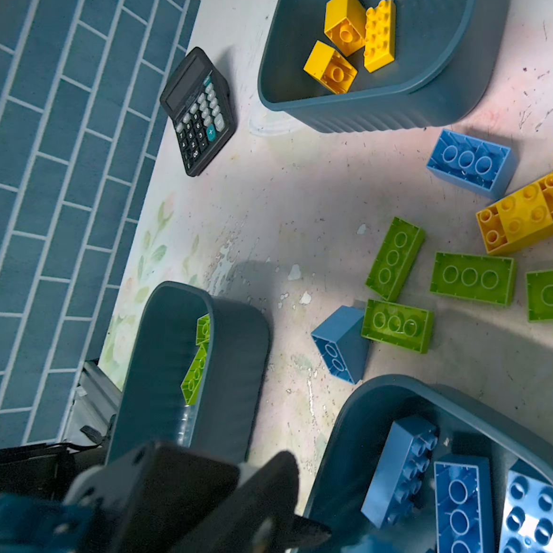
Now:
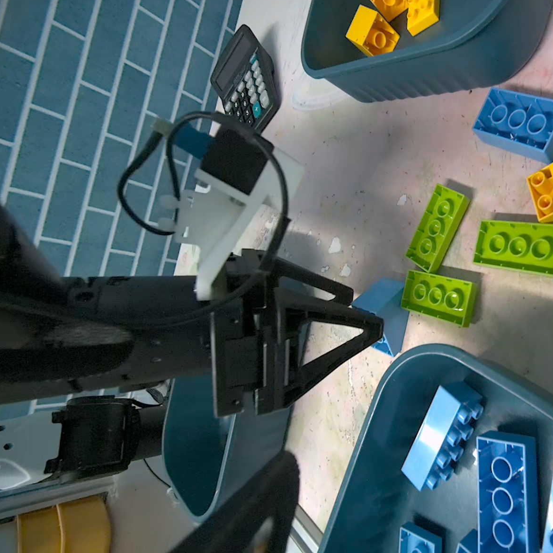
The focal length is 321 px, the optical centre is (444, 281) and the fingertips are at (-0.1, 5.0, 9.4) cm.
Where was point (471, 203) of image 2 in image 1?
[427, 234]
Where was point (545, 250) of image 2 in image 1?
[494, 280]
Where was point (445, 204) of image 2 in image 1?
[402, 235]
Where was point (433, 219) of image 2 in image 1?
[392, 249]
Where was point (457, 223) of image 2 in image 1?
[414, 253]
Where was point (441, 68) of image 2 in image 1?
[396, 109]
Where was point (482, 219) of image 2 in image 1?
[438, 250]
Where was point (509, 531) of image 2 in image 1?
[466, 551]
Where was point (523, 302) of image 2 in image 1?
[477, 328]
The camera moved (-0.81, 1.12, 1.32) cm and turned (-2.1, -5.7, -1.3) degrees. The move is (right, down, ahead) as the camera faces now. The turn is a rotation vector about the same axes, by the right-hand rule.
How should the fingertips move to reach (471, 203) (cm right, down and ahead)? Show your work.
Match in image 1: (427, 234)
Lens distortion: small, but non-square pixels can throw off triangulation
Estimated depth ≈ 25.9 cm
Right of the camera ≈ 2.2 cm
Down from the camera ≈ -5.9 cm
Offset = (right, down, depth) − fingertips = (2.2, -5.9, 25.9) − (-0.1, 5.0, 9.4) = (2.3, -10.9, 16.5) cm
Between the fingers? no
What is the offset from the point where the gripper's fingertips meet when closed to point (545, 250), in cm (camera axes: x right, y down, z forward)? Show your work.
Match in image 1: (494, 280)
Lens distortion: small, but non-square pixels can throw off triangulation
Estimated depth ≈ 21.1 cm
Right of the camera = (x − centre x) × depth / focal length = (545 − 444) × 21.1 / 321 = 6.6 cm
Down from the camera = (y − centre y) × depth / focal length = (250 − 281) × 21.1 / 321 = -2.0 cm
Offset = (right, down, depth) − fingertips = (6.6, -2.0, 21.1) − (-0.1, 5.0, 9.4) = (6.7, -7.0, 11.7) cm
Between the fingers? no
